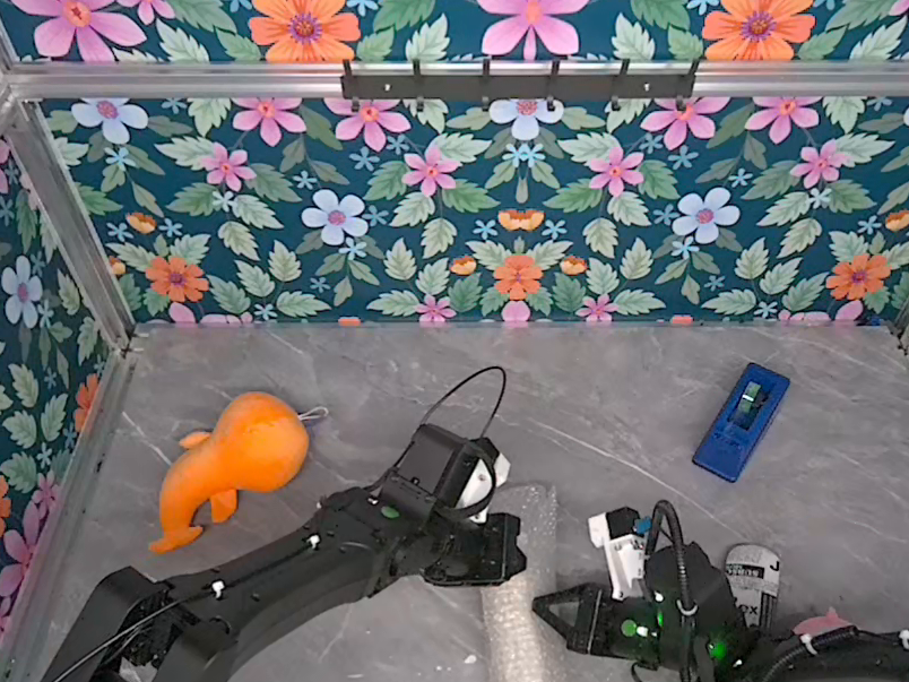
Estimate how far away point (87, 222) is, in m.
1.116
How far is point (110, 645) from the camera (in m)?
0.475
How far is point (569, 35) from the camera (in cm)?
92.5
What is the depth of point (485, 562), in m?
0.790
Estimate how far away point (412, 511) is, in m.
0.710
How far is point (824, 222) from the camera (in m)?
1.131
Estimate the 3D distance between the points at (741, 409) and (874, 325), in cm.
33.6
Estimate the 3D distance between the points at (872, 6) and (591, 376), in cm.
54.8
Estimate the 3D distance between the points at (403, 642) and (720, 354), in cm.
62.3
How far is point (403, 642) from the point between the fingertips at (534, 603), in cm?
16.2
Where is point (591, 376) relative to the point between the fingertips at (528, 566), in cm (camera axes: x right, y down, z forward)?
10.9, -21.2, 29.5
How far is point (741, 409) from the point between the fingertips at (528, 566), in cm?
38.2
